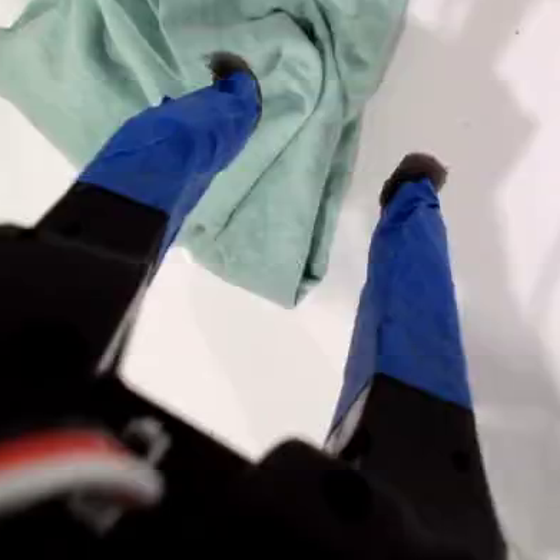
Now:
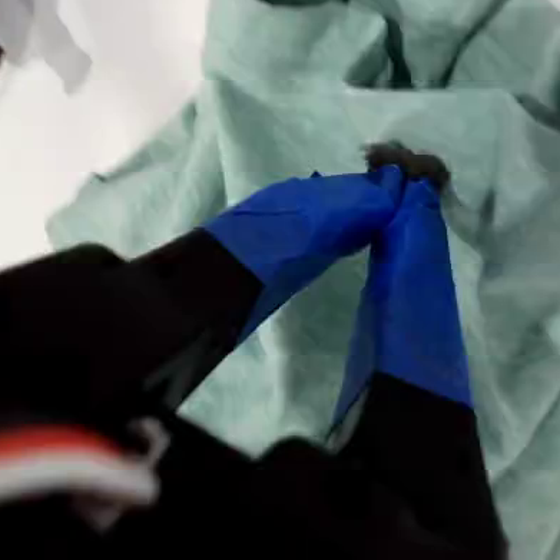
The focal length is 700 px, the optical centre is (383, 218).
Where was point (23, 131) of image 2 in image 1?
out of view
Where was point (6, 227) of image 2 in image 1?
out of view
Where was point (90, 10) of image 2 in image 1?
out of view
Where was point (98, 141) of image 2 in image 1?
out of view
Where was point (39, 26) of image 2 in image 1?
out of view
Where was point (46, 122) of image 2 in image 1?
out of view
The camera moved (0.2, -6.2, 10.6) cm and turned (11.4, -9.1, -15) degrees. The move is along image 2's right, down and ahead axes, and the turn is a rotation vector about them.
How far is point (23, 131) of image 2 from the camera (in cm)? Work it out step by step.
In image 1: out of view, so can't triangulate
Depth by eye ≈ 34.3 cm
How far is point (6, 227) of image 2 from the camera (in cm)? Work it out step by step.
In image 1: out of view, so can't triangulate
Depth by eye ≈ 34.5 cm
